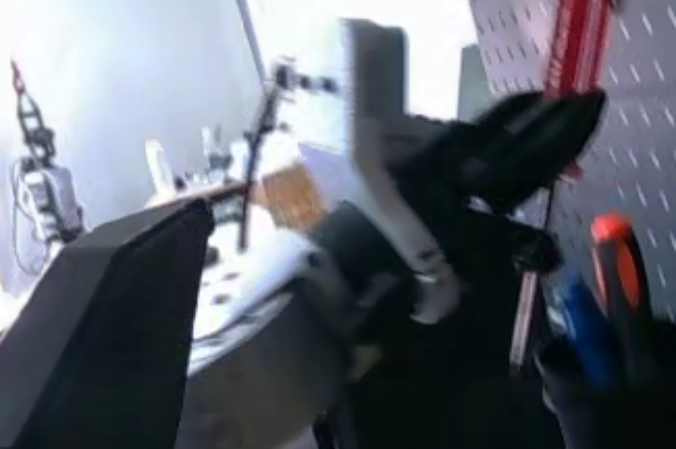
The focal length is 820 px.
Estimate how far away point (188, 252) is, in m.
0.096
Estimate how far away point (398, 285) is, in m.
0.279
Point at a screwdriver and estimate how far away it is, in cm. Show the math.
Pixel: (620, 267)
Endpoints: (610, 212), (637, 376)
Span in the image = √((637 - 610)² + (376 - 212)²) = 166 px
True span ≈ 8.3 cm
Distance = focal length · true span / span in the image = 820 · 8.3 / 166 = 41.0 cm
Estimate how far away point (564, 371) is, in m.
0.384
